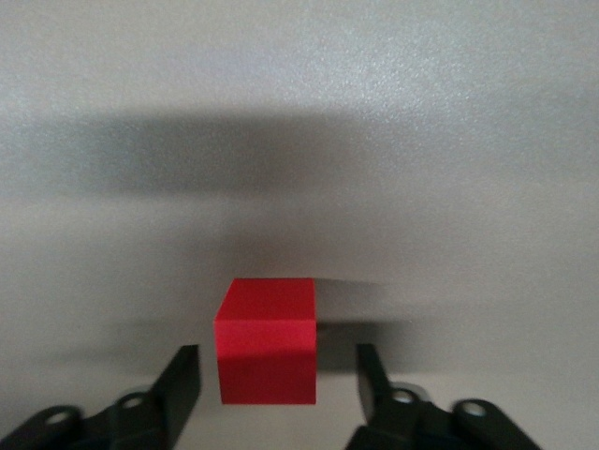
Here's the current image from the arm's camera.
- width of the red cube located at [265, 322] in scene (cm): 3.5
